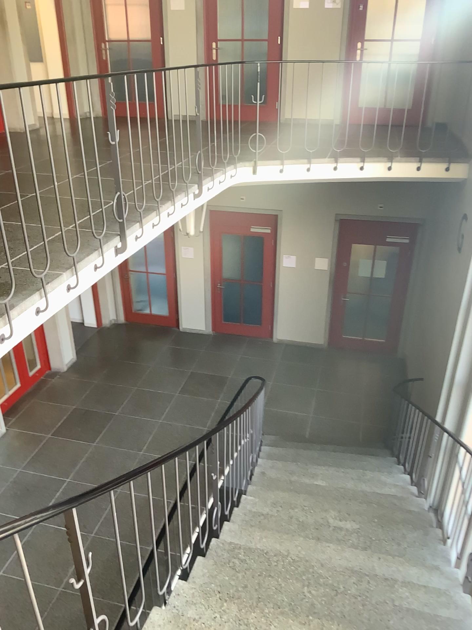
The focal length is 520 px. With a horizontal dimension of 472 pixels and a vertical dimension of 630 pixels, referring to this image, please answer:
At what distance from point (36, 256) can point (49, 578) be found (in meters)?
1.52

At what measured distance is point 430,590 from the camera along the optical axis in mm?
3160

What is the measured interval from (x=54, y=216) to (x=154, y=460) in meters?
1.27

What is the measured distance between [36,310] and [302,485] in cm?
330

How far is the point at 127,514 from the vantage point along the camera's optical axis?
2.16 m

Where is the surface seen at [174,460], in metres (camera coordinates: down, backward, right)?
(0.74, -2.64, -0.31)

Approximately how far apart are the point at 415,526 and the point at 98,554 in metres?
3.08

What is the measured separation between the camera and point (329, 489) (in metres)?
4.89

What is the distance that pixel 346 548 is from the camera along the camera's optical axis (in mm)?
3607

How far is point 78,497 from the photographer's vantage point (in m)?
1.79

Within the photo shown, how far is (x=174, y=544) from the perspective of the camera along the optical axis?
284cm

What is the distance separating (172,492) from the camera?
2668mm

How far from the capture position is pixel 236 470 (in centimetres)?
460

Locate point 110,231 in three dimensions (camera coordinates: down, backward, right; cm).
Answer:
(-52, -331, -80)

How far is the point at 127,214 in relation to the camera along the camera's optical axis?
3465mm

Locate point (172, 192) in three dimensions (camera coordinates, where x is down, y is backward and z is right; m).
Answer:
(-0.92, -3.98, -0.49)
